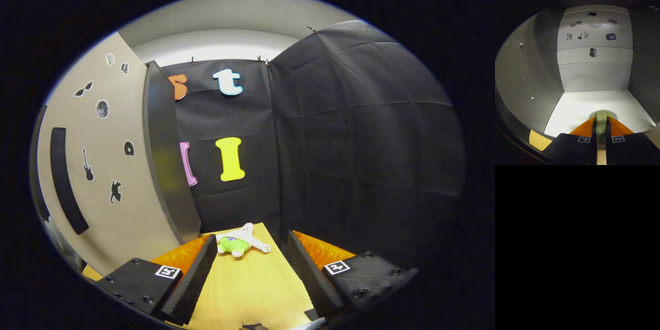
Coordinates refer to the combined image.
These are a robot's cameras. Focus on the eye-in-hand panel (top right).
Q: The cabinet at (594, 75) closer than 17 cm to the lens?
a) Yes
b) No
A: b) No
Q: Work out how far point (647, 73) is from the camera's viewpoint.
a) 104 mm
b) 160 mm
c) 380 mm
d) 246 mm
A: b) 160 mm
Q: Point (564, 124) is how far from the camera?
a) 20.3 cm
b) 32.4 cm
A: a) 20.3 cm
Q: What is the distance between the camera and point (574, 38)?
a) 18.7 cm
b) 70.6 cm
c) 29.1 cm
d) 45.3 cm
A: c) 29.1 cm
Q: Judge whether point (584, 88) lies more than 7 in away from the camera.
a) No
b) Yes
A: b) Yes
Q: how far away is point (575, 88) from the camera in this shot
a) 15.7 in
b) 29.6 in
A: a) 15.7 in
